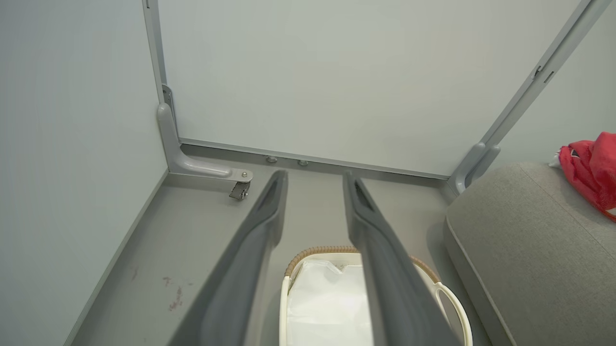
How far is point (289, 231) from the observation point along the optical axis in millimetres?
616

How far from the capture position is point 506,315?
1.392 ft

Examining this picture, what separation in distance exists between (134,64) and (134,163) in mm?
177

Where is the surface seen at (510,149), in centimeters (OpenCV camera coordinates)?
(69.7, -5.0, 79.3)

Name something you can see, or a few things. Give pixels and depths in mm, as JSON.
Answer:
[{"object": "basket", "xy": [327, 249], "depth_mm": 435}]

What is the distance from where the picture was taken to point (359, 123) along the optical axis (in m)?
0.694

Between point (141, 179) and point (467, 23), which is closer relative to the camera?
point (141, 179)

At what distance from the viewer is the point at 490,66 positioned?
608 mm

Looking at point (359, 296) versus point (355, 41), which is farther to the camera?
point (355, 41)

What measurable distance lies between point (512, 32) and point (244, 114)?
71.7 centimetres

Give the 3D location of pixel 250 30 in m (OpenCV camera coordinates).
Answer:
(-0.134, -0.302, 0.519)

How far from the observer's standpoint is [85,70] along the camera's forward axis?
28.2cm

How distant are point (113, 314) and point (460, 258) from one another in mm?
744

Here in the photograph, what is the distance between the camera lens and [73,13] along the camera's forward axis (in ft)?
0.811

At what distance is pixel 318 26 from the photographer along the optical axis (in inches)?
20.65

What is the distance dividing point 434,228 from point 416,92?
1.412 feet

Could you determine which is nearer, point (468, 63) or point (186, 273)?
point (186, 273)

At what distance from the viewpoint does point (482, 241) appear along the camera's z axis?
19.64 inches
